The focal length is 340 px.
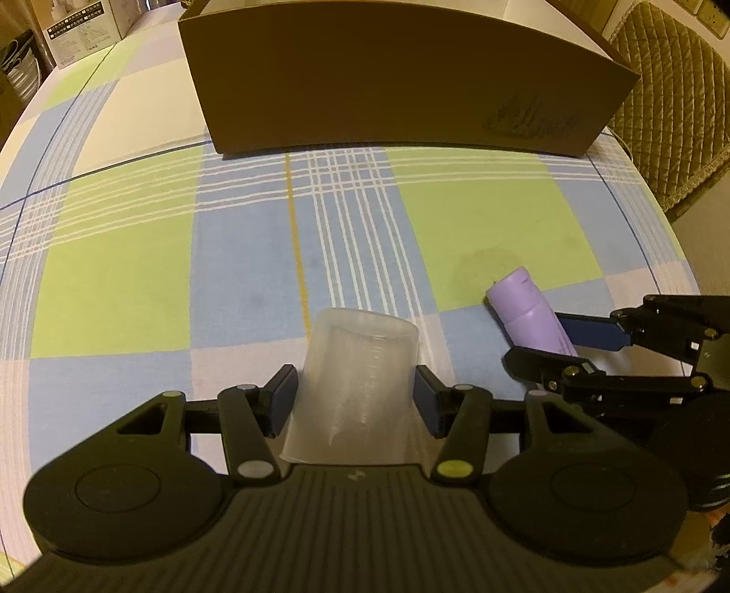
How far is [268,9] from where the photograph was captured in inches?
5.19

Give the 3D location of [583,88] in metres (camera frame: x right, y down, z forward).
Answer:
(0.179, -0.158, 0.187)

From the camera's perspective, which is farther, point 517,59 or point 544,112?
point 544,112

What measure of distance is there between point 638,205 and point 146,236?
17.72 inches

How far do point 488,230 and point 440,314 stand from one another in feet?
0.251

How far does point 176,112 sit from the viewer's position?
0.257 m

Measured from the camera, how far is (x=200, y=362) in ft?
0.574

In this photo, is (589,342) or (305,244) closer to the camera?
(589,342)

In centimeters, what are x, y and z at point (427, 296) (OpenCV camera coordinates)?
(4.2, 0.4, 20.0)

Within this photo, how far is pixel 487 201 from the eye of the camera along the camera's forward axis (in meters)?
0.235

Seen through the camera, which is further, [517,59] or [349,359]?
[517,59]

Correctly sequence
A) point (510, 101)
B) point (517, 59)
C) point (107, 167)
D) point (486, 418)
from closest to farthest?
point (486, 418) < point (517, 59) < point (510, 101) < point (107, 167)

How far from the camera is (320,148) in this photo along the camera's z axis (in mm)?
245

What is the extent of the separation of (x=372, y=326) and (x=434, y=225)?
0.346ft

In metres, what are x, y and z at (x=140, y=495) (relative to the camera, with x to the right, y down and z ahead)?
(-0.040, 0.038, 0.044)

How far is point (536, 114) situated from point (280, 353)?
10.18 inches

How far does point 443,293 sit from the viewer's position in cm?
20.2

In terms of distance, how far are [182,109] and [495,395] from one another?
347 mm

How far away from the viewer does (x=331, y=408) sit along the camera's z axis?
134mm

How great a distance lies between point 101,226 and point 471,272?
0.275 metres

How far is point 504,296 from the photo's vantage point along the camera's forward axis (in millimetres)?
173

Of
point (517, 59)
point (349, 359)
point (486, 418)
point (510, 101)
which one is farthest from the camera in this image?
point (510, 101)

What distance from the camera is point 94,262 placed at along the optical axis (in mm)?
194
